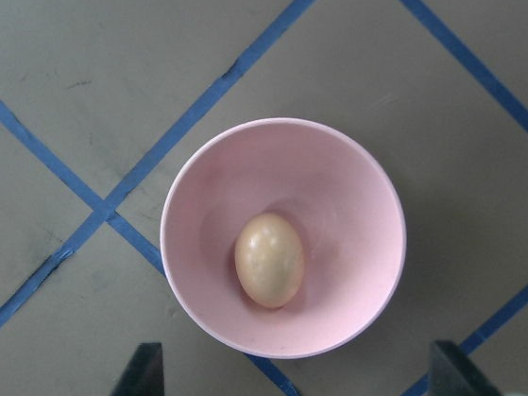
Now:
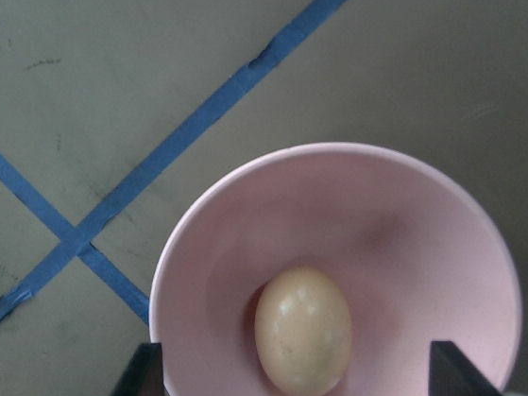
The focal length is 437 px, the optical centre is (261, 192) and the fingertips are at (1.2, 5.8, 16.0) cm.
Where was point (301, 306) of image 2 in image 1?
[265, 239]
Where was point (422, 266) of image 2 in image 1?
[349, 208]
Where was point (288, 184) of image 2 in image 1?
[249, 153]
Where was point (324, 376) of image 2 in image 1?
[286, 287]
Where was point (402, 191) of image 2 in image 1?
[326, 151]
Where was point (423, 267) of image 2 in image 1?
[350, 208]
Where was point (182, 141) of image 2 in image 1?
[178, 133]
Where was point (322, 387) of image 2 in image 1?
[285, 295]
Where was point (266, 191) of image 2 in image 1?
[234, 159]
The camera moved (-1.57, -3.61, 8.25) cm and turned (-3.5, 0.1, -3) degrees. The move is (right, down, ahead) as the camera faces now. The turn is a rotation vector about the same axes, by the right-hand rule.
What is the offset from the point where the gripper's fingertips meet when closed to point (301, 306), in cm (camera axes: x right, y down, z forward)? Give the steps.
Match in image 1: (265, 239)
Lens distortion: small
Corrected for the turn = (265, 239) rotated by (3.5, -0.1, 3) degrees = (262, 212)
Shift in y = 212 - 306 = -94 px
Pixels from centre = 212 - 192 = 20 px
Depth = (focal length * move down - pixels from centre * move ahead) / shift = (437 * (-3.61) - 20 * 8.25) / (-94) = (-1577.57 - 165) / (-94) = -1742.57 / (-94) = 18.5 cm
Right of the camera = (x - centre x) * depth / focal length = (301 - 261) * 18.5 / 437 = 1.7 cm
Down from the camera = (y - centre y) * depth / focal length = (306 - 192) * 18.5 / 437 = 4.8 cm
From the fingertips = (right, down, depth) - fingertips = (1.7, 4.8, 18.5) - (1.2, 5.8, 16.0) = (0.5, -1.0, 2.5) cm
Between the fingers? no
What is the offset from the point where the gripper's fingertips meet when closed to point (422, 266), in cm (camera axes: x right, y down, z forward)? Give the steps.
Match in image 1: (349, 208)
Lens distortion: small
Corrected for the turn = (349, 208) rotated by (3.5, -0.1, 3) degrees = (348, 186)
Shift in y = 186 - 266 = -80 px
Pixels from centre = 186 - 192 = -6 px
Depth = (focal length * move down - pixels from centre * move ahead) / shift = (437 * (-3.61) - (-6) * 8.25) / (-80) = (-1577.57 - (-49.5)) / (-80) = -1528.07 / (-80) = 19.1 cm
Right of the camera = (x - centre x) * depth / focal length = (422 - 261) * 19.1 / 437 = 7.0 cm
Down from the camera = (y - centre y) * depth / focal length = (266 - 192) * 19.1 / 437 = 3.2 cm
From the fingertips = (right, down, depth) - fingertips = (7.0, 3.2, 19.1) - (1.2, 5.8, 16.0) = (5.8, -2.6, 3.1) cm
Between the fingers? no
